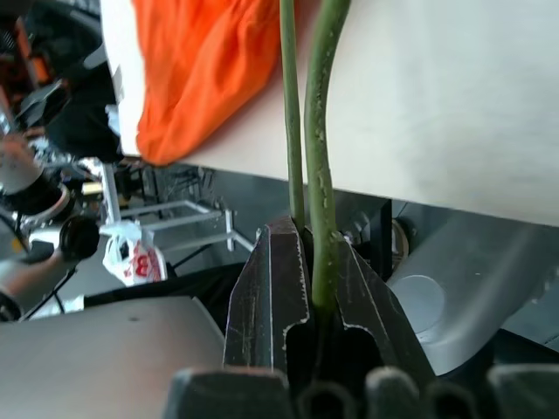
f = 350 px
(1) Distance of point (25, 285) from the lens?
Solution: approx. 404 millimetres
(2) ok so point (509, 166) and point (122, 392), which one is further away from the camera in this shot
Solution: point (122, 392)
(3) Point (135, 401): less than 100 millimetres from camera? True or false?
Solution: false
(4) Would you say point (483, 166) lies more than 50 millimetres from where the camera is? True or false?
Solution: true
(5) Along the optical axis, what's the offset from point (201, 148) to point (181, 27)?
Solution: approx. -42 millimetres
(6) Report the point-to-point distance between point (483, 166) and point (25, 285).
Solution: approx. 479 millimetres
